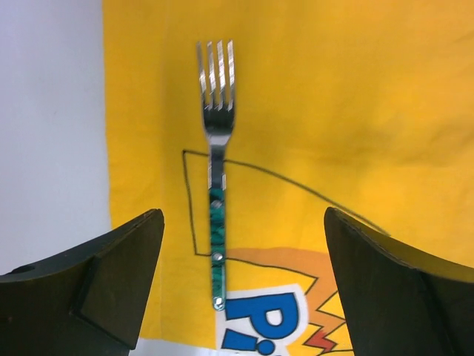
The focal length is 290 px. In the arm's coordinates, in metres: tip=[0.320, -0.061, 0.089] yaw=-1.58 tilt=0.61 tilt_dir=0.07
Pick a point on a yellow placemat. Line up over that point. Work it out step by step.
Yellow placemat: pixel (333, 111)
Spot straight below the gripper: (249, 178)
Gap right in the image: about 0.060 m
Gap up in the image: about 0.049 m
Image right, in the arm's axes = (cos(yaw), sin(yaw)) = (cos(-1.58), sin(-1.58)) = (-0.009, -1.000)
Image up, in the arm's axes = (-sin(yaw), cos(yaw)) = (1.000, -0.009)
Move = gap right * image right + gap up * image up = 0.060 * (-0.009, -1.000) + 0.049 * (1.000, -0.009) = (0.048, -0.060) m
Target = tip + move = (0.320, -0.061) + (0.048, -0.060) = (0.368, -0.121) m
Length of the move = sqrt(0.048^2 + (-0.060)^2) = 0.077 m
Lined up to begin with (within 0.02 m)? 0.077 >= 0.02, so no
